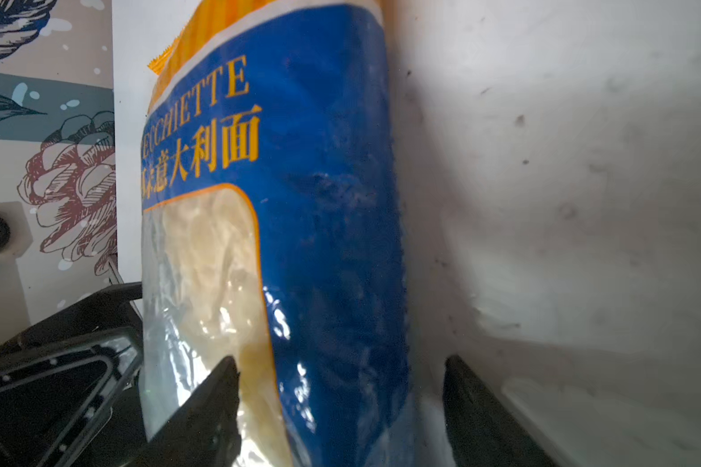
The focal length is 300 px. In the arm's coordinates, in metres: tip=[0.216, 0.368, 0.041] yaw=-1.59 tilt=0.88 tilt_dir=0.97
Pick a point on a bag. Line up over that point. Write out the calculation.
Bag: pixel (322, 213)
Going straight down, the gripper lands at: (338, 370)
Gap right in the picture ~ 0.005 m, after correcting for the viewing angle (in raw pixels, the point is left of the landing spot)
Gap up in the picture ~ 0.047 m
Picture right, in the arm's axes = (cos(yaw), sin(yaw)) = (cos(-1.59), sin(-1.59)) = (-0.019, -1.000)
Picture up, in the arm's axes = (-sin(yaw), cos(yaw)) = (1.000, -0.019)
Move = gap right * picture right + gap up * picture up = 0.005 * (-0.019, -1.000) + 0.047 * (1.000, -0.019) = (0.047, -0.006) m
New position = tip + move = (0.216, 0.368) + (0.047, -0.006) = (0.263, 0.362) m
Distance to move = sqrt(0.047**2 + (-0.006)**2) = 0.047 m
Lined up already (within 0.02 m)? 0.047 >= 0.02, so no
